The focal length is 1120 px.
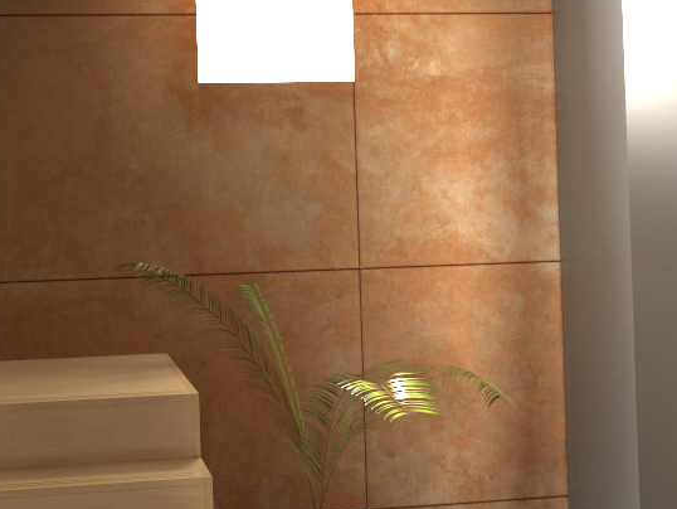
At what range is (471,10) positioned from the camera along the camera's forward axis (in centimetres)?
437

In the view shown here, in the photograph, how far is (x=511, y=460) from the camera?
445cm

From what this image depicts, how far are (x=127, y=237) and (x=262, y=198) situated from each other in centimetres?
53

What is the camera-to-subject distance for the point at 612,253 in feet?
13.3

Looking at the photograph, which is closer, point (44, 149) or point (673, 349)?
point (673, 349)

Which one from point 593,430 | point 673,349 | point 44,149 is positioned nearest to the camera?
point 673,349

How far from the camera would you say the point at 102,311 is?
4.05 metres

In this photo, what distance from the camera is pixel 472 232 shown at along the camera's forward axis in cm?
439

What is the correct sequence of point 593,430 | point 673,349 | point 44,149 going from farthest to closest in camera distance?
point 593,430 > point 44,149 > point 673,349

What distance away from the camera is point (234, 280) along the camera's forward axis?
13.7 feet

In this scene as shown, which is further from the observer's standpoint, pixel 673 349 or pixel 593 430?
pixel 593 430

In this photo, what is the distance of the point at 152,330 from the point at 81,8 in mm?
1218

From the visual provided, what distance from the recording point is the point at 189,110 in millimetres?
4112

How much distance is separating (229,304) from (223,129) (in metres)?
0.66

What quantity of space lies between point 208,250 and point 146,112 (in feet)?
1.84

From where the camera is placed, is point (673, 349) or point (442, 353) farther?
point (442, 353)

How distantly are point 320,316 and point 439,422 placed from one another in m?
0.62

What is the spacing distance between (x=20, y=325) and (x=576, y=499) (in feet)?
7.26

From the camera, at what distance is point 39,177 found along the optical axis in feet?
13.1

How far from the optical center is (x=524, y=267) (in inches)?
175

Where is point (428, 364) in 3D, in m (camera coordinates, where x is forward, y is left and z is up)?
(4.36, -0.34, -0.42)

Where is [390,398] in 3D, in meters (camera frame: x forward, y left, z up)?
(4.33, -0.20, -0.55)

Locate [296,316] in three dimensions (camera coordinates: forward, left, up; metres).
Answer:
(4.23, 0.16, -0.23)
